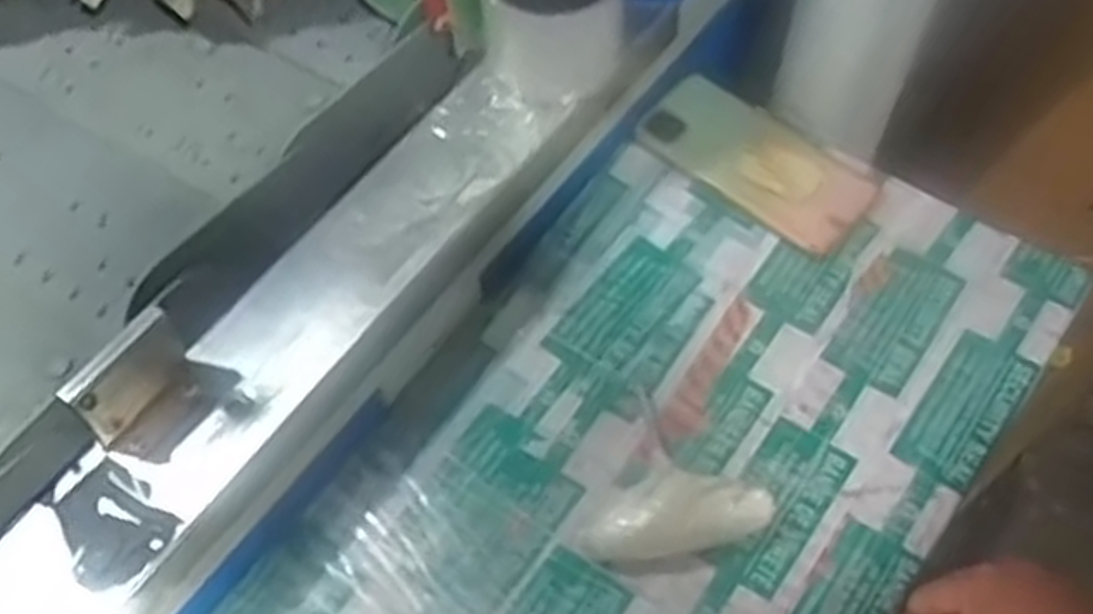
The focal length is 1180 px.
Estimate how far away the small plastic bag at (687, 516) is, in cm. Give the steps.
Edges: (579, 531), (775, 502)
Actual size across the line of sight ≈ 11.4 cm
Size in pixels = √((775 − 579)² + (531 − 502)²) = 198 px
Distance from the camera = focal length × actual size ÷ size in pixels = 1180 × 11.4 ÷ 198 = 67.9 cm
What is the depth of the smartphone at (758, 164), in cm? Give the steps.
Edges: (656, 106), (856, 222)
Actual size across the line of sight ≈ 16.1 cm
Size in pixels = √((856 − 656)² + (222 − 106)²) = 231 px
Distance from the camera = focal length × actual size ÷ size in pixels = 1180 × 16.1 ÷ 231 = 82.2 cm
